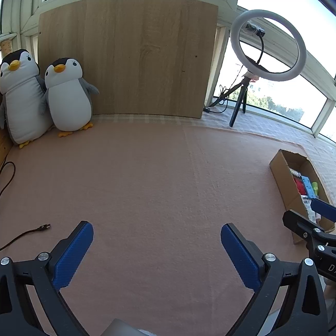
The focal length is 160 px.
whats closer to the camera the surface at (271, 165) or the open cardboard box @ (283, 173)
The closer one is the open cardboard box @ (283, 173).

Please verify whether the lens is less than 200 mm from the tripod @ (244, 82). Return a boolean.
False

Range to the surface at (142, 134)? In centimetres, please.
That's 42.2 cm.

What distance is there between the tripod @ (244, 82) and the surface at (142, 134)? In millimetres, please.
417 mm or so.

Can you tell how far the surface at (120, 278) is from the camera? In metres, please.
The surface at (120, 278) sits about 0.194 m away.

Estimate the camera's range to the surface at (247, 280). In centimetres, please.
6.3 cm or so.

